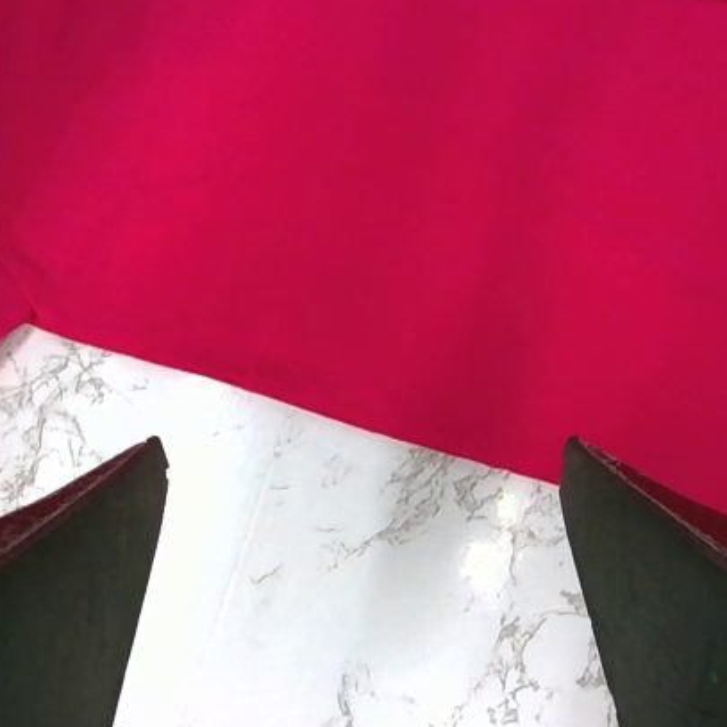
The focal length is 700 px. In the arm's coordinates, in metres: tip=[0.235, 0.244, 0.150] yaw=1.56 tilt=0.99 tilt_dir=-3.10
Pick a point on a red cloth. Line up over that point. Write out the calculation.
Red cloth: at (513, 192)
Spot straight below the gripper: (387, 456)
Offset right in the picture: about 0.053 m
Offset up in the picture: about 0.109 m
Picture right, in the arm's axes = (cos(yaw), sin(yaw)) = (cos(1.56), sin(1.56)) = (0.011, 1.000)
Picture up, in the arm's axes = (-sin(yaw), cos(yaw)) = (-1.000, 0.011)
Move = offset right * picture right + offset up * picture up = 0.053 * (0.011, 1.000) + 0.109 * (-1.000, 0.011) = (-0.108, 0.054) m
Target = tip + move = (0.235, 0.244) + (-0.108, 0.054) = (0.127, 0.298) m
Distance to move = sqrt((-0.108)^2 + 0.054^2) = 0.121 m
Lined up already (within 0.02 m)? 0.121 >= 0.02, so no
